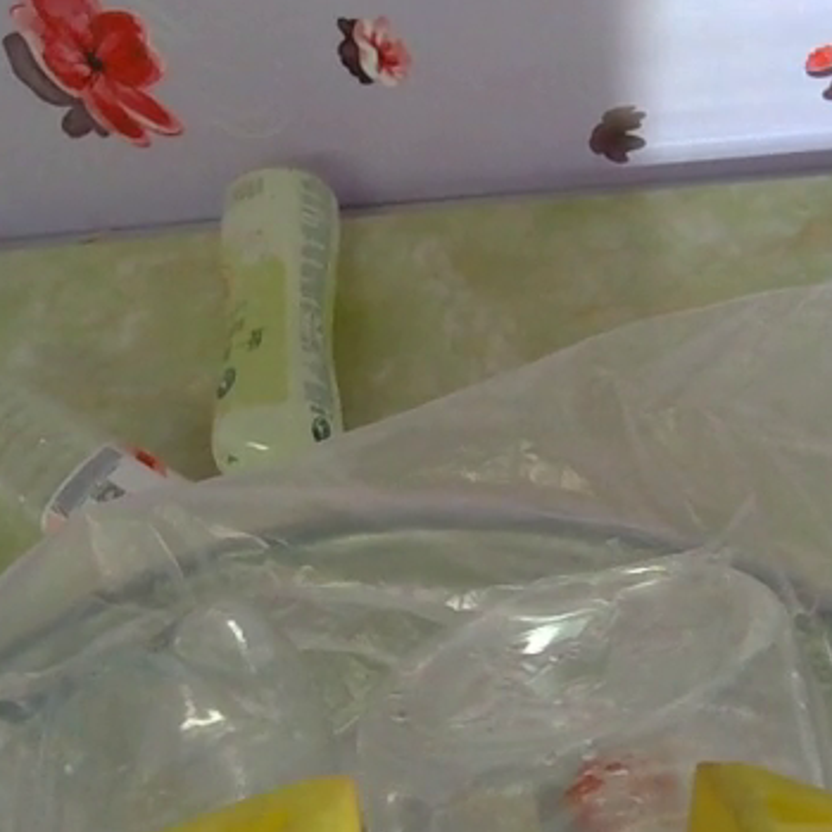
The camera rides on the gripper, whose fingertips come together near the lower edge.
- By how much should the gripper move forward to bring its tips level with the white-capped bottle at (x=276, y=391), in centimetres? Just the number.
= 35.0
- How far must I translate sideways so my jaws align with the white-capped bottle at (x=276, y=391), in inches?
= left: 4.5
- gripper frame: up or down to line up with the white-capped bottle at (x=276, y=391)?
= down
